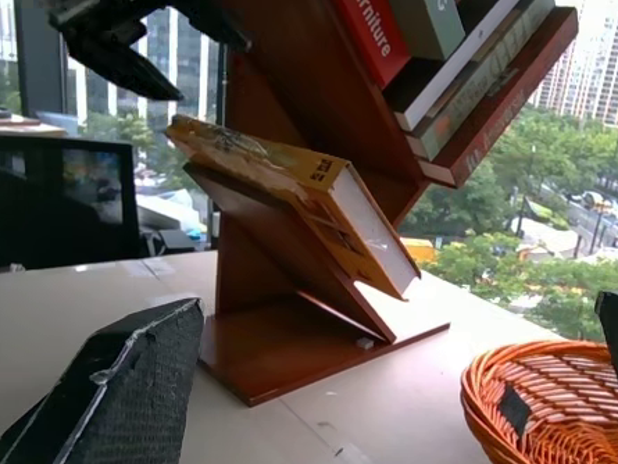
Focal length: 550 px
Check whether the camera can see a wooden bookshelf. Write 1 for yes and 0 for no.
1
